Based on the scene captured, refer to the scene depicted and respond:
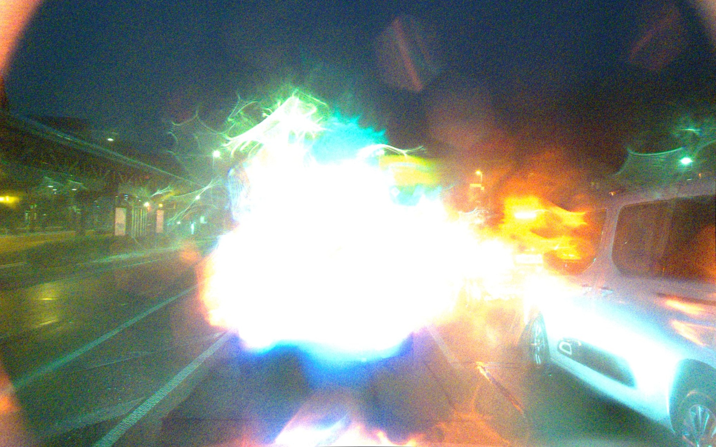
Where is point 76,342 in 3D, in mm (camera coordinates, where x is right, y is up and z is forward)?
(-3542, -1444, 7426)

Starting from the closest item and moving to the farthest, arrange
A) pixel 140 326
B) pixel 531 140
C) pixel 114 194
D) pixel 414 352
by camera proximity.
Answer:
pixel 414 352 < pixel 140 326 < pixel 114 194 < pixel 531 140

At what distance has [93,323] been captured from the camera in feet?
28.7

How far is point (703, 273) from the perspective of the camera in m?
3.46

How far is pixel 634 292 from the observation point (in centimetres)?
423

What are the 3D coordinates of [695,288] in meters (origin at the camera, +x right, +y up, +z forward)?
(1.94, -0.39, 3.51)

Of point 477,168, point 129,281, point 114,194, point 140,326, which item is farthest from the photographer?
point 477,168

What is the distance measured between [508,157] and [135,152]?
91.6 feet

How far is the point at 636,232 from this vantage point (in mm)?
4505

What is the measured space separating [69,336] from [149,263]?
47.9 feet

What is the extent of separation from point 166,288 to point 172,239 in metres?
22.5

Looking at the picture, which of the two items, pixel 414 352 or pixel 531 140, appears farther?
pixel 531 140

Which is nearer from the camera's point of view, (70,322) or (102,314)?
(70,322)

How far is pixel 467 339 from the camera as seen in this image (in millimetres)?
7920

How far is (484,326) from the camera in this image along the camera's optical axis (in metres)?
9.36

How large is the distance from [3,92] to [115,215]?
9.39 m

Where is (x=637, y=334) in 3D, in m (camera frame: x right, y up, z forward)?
(1.87, -0.75, 4.12)

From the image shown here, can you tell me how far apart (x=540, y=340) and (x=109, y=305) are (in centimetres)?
775

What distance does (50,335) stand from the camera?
26.2 feet

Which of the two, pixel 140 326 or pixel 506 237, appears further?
pixel 506 237

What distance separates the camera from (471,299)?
10.6 meters

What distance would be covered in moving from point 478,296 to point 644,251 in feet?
18.2

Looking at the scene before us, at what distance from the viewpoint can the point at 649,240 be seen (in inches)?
172
